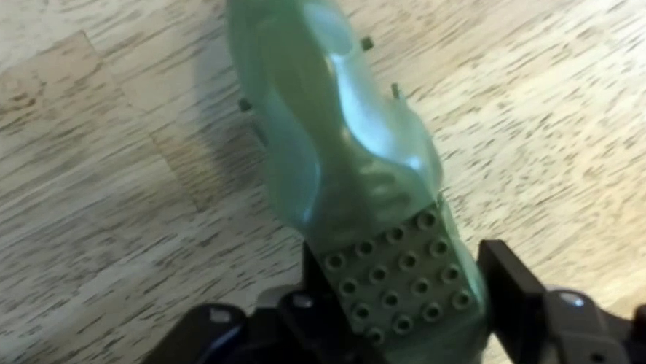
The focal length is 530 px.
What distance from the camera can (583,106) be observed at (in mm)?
199

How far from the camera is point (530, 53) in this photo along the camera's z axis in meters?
0.187

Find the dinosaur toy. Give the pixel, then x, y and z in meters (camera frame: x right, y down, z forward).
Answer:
(327, 108), at (0.001, -0.017, 0.122)

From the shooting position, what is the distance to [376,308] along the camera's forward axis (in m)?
0.132

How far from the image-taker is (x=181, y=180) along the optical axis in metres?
0.168

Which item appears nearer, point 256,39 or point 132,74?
point 256,39

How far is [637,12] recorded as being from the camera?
0.194 m

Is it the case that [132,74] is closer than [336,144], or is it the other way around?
[336,144]

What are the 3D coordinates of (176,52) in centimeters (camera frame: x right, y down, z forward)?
(-4.3, -3.8, 15.8)

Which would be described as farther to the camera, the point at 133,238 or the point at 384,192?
the point at 133,238

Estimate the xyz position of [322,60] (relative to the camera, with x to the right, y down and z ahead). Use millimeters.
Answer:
(0, -27, 122)

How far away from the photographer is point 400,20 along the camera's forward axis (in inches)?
6.79

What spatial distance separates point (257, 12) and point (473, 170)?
0.104 m

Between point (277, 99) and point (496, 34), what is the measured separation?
9.4 centimetres

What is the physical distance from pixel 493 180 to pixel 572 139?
3.4 centimetres

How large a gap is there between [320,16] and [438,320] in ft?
0.259

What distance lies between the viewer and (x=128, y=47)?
15.4 centimetres

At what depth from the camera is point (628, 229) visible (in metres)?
0.222
